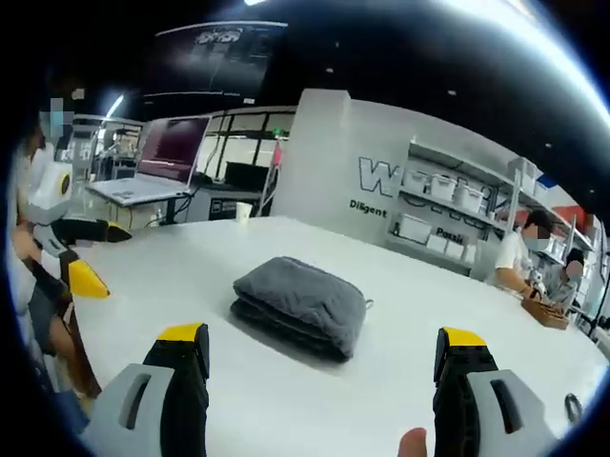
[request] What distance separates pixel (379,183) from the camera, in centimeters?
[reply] Close to 262.2 cm.
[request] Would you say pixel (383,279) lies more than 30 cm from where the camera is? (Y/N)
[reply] Y
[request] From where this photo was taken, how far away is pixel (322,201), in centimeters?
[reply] Roughly 291.5 cm.
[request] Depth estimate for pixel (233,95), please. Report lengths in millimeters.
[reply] The camera is 446 mm from pixel (233,95).
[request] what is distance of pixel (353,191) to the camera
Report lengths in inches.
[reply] About 108.7 in from the camera.
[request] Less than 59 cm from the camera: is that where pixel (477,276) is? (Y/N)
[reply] N
